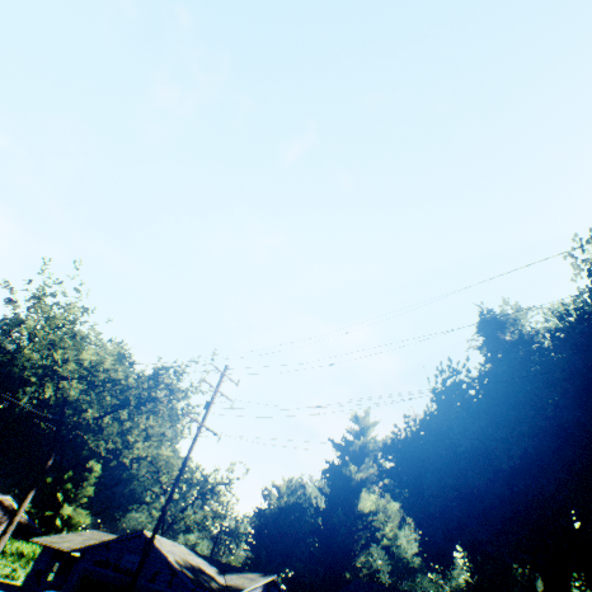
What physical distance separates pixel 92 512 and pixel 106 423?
52.9ft

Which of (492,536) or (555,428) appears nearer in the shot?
(555,428)

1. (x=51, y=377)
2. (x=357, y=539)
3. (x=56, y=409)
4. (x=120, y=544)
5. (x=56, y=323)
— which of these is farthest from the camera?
(x=56, y=409)

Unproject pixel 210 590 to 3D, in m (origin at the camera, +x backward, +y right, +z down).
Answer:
(-26.17, -5.44, 19.14)

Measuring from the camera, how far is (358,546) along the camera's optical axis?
39437mm

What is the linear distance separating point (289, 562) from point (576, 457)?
146ft

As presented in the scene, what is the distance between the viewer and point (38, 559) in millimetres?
37095

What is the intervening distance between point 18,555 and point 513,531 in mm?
45999

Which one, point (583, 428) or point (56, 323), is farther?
point (56, 323)

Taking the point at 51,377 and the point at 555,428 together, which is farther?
the point at 51,377

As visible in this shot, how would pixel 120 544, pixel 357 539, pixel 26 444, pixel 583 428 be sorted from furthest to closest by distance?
pixel 26 444, pixel 357 539, pixel 120 544, pixel 583 428

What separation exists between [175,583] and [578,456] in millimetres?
25981

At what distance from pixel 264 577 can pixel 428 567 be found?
48.0 ft

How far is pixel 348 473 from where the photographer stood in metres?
41.7

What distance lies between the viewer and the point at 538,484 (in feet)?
84.5

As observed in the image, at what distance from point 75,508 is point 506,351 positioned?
68.2 metres

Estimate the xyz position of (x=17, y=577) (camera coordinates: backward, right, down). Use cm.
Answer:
(-4152, -2731, 2794)

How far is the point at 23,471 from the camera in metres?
73.1

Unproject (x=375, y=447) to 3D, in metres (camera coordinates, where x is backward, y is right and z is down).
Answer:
(-44.92, 9.20, 17.34)

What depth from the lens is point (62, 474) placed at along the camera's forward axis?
6713cm

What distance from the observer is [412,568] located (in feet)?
212

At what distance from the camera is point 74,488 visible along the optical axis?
6561 cm

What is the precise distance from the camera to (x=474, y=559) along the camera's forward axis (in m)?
29.3
